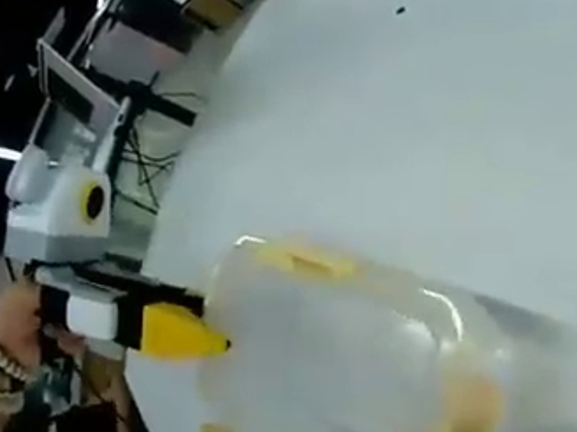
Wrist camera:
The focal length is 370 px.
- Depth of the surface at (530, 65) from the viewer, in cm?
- 19.2 cm
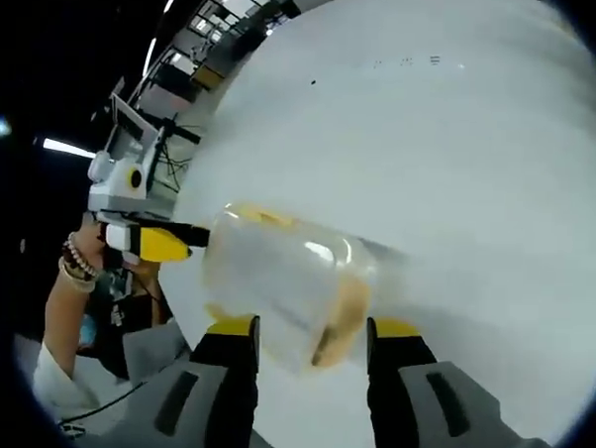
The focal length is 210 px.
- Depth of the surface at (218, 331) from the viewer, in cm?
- 8.7 cm
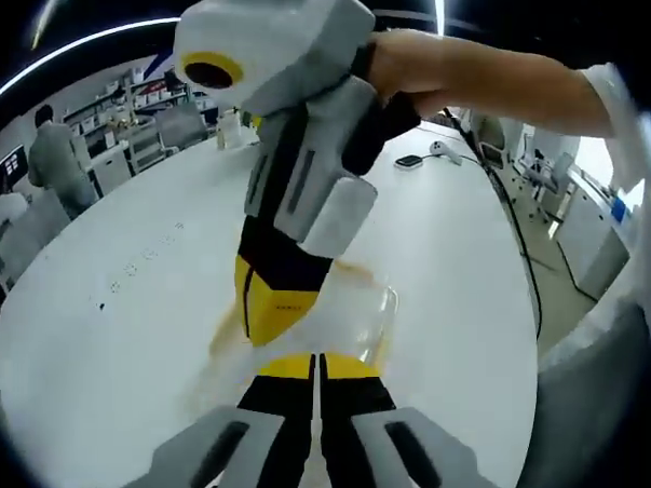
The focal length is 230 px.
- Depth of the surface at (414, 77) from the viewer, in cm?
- 7.7 cm
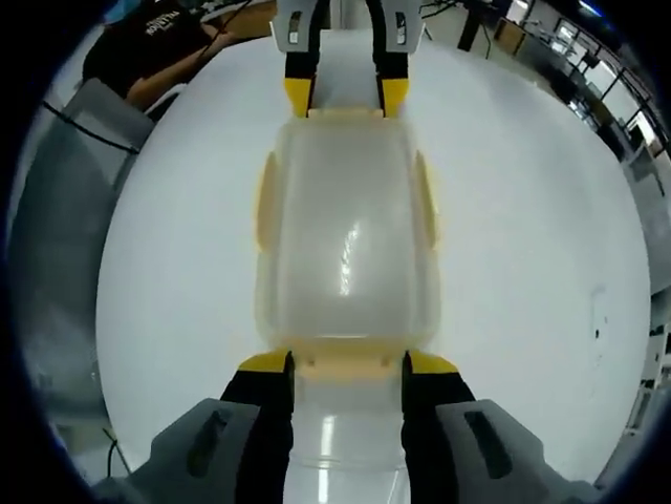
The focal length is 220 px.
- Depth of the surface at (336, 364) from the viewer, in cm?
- 10.9 cm
